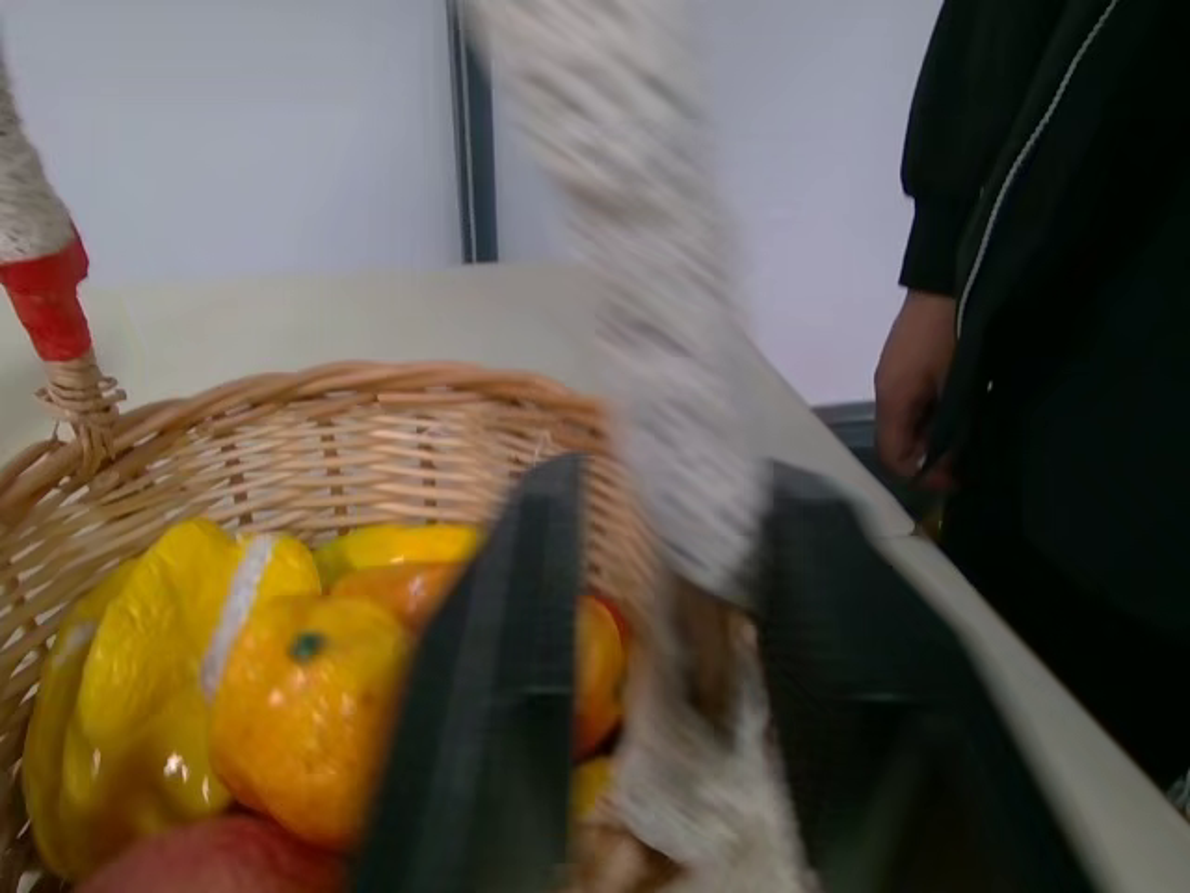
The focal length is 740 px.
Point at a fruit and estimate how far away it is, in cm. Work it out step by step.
Position in the image: (317, 665)
Opposite edges: (273, 817), (336, 599)
Apparent size = √((336 − 273)² + (817 − 599)²) = 227 px
Actual size ≈ 4.9 cm
Depth = focal length × actual size ÷ apparent size = 740 × 4.9 ÷ 227 = 16.0 cm
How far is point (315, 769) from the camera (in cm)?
15.8
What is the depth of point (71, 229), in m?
0.185
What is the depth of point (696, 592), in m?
0.081
